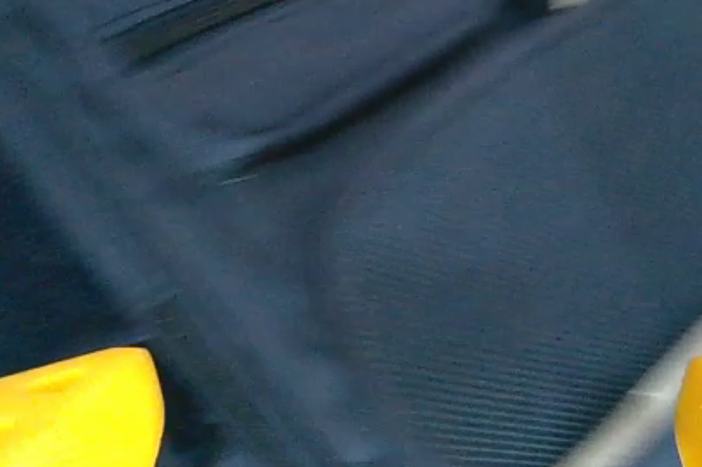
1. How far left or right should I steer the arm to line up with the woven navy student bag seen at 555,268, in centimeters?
right by 3.7 centimeters
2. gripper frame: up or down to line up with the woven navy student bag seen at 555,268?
down
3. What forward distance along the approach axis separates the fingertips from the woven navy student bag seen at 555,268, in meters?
0.084 meters
